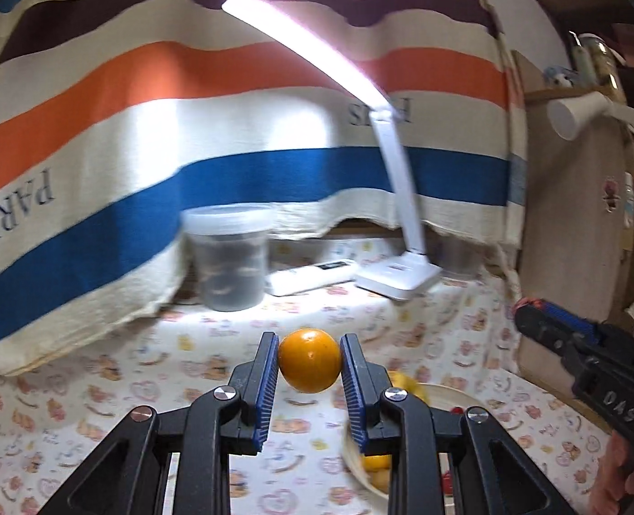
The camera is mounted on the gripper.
Input: Which one is farther, camera-wise: pixel (x=243, y=102) or pixel (x=149, y=229)?
Output: pixel (x=243, y=102)
Input: How far away from the viewer does the patterned tablecloth at pixel (x=95, y=419) sit? (in inches) Just the number.
Output: 8.6
Input: How far is pixel (x=320, y=474) from me, looking through this camera? (in inches) Just the number.
Output: 8.7
Input: Distance from camera to pixel (x=159, y=376): does it exceed 20 inches?
Output: no
Input: Pixel (x=467, y=182) vs pixel (x=116, y=388), which is nearer the lens?
Output: pixel (x=116, y=388)
Input: distance camera pixel (x=88, y=408)
(in inches) Just the number.
Output: 8.6
